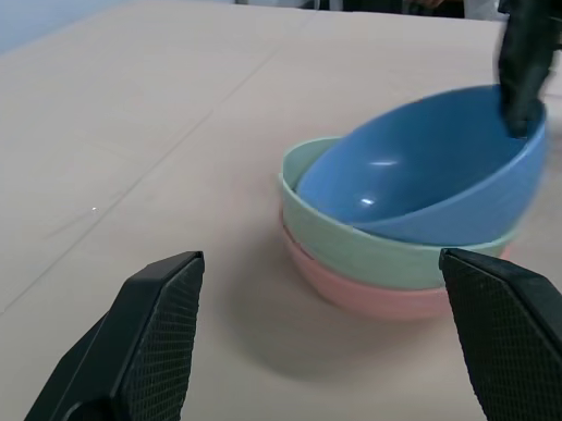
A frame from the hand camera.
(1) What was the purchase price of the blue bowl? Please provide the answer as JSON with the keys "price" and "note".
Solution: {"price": null, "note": "The price of the blue bowl cannot be determined from the photo."}
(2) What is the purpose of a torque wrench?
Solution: A torque wrench is used to tighten a fastener to a specified torque.
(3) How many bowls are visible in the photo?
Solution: Three bowls.
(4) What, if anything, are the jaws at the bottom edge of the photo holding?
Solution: The jaws at the bottom edge are open and are not holding anything.
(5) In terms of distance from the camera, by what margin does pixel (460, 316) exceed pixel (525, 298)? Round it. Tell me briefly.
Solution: Roughly 2 cm farther from the camera.
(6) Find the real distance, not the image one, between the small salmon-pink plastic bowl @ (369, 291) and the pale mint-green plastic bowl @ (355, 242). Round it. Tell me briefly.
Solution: About 3 cm apart.
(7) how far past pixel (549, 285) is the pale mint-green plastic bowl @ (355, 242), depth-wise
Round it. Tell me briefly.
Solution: Something like 13 cm.
